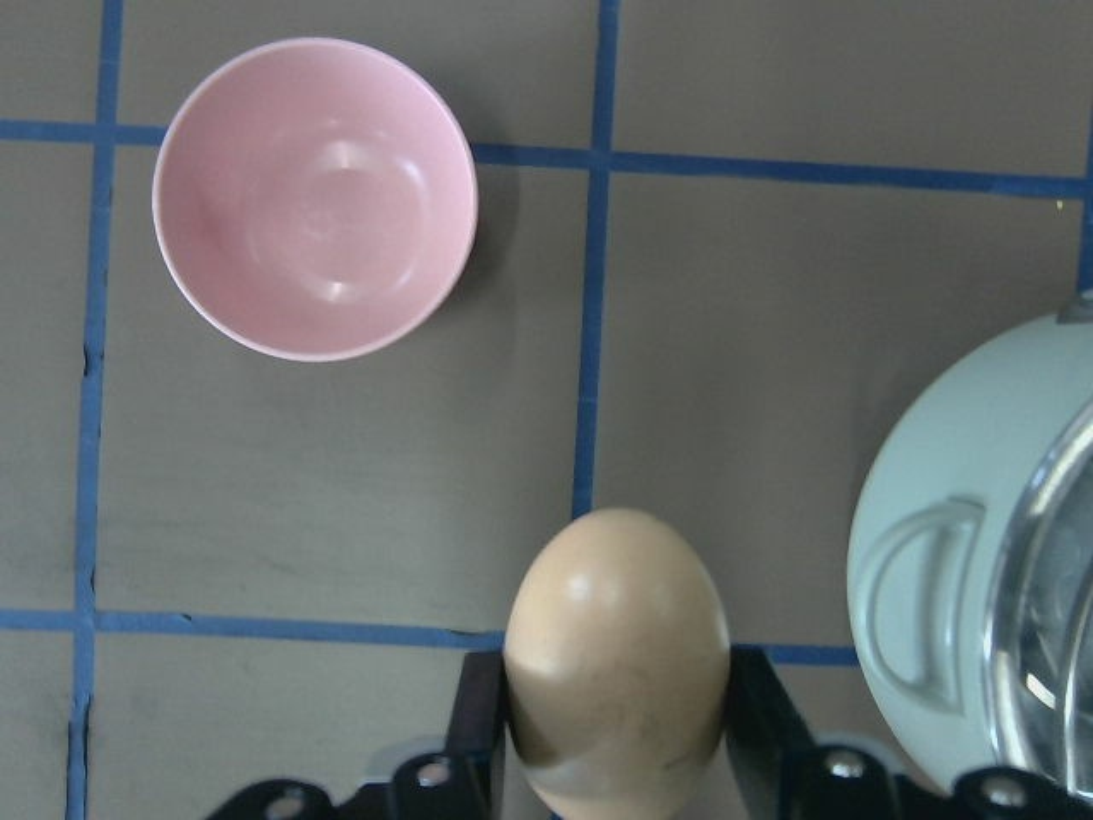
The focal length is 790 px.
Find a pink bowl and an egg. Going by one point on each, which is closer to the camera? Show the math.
Pink bowl: pixel (316, 192), depth ≈ 37.3 cm
Egg: pixel (617, 636), depth ≈ 13.5 cm
Depths: 13.5 < 37.3
Answer: egg
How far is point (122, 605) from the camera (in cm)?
38.5
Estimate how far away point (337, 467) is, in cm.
38.4
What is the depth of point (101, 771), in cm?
38.7
